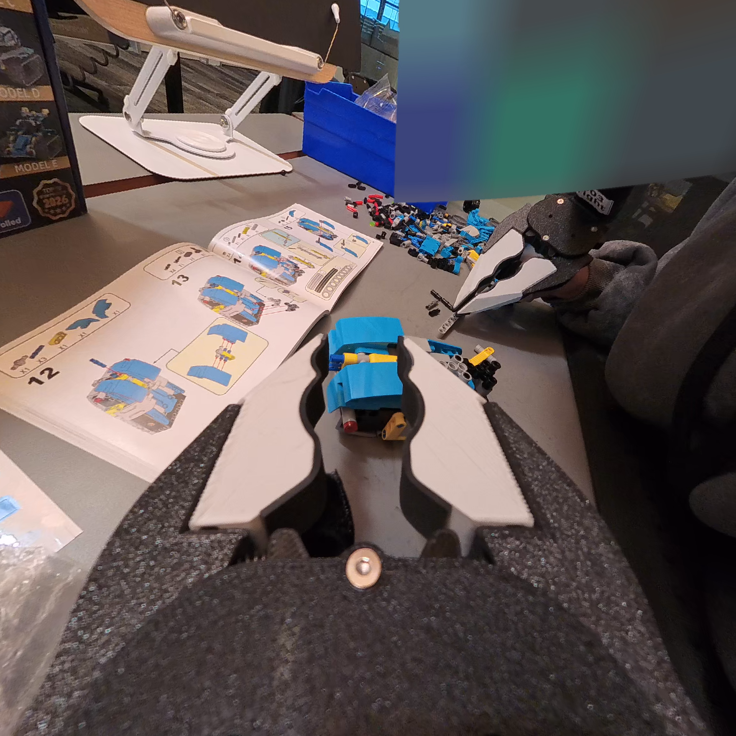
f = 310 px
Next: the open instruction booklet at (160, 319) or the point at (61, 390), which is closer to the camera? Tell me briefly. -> The point at (61, 390) is the nearer one.
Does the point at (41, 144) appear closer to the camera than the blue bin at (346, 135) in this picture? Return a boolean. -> true
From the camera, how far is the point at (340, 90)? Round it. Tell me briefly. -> It's about 61 centimeters away.
